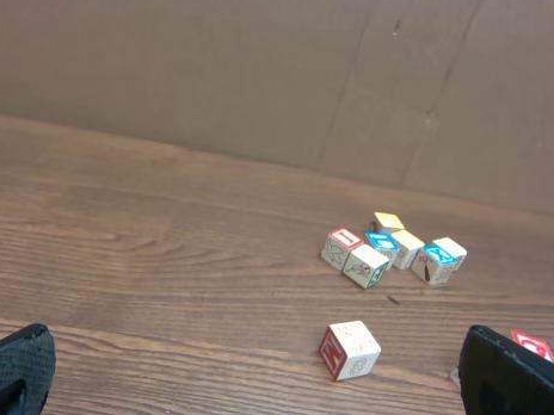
How far is point (x=502, y=100) from where the picture was taken?
=> 606 mm
How far is point (x=14, y=327) from where the picture was taken?
=> 258 mm
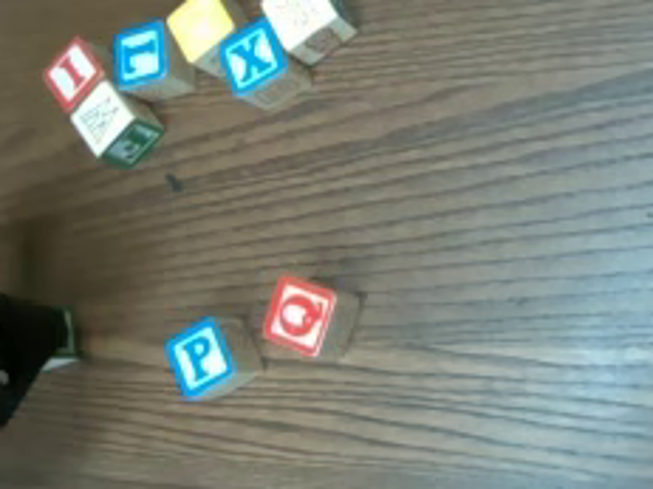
How far is point (x=380, y=219) from where the picture was taken?
=> 432 mm
How far is point (x=589, y=476) from where the picture was taken?
=> 381 mm
